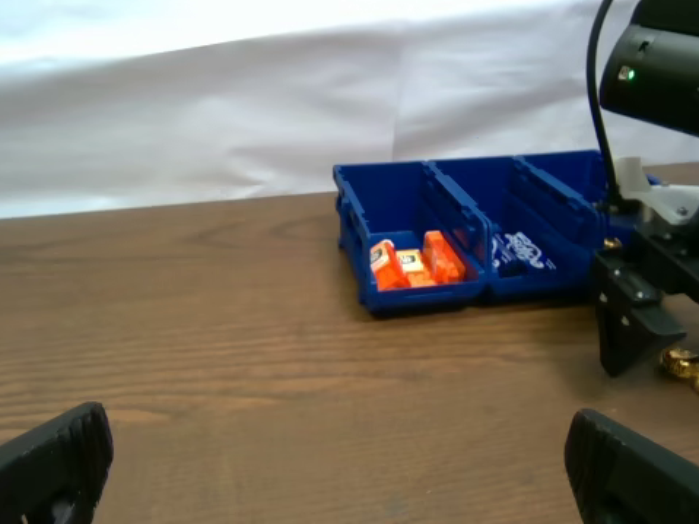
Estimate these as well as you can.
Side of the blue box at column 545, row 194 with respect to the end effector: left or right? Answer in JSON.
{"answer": "right"}
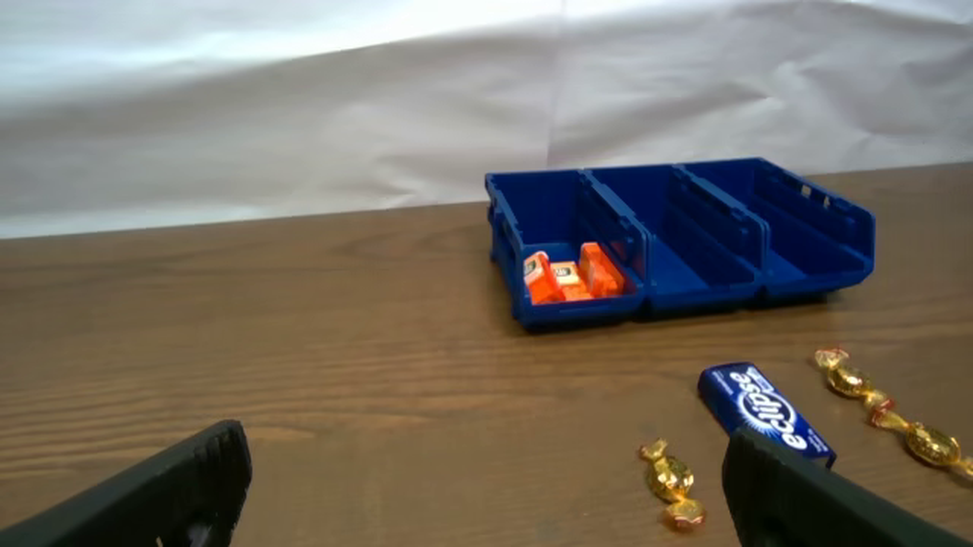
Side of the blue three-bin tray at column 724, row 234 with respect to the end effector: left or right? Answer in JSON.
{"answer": "right"}
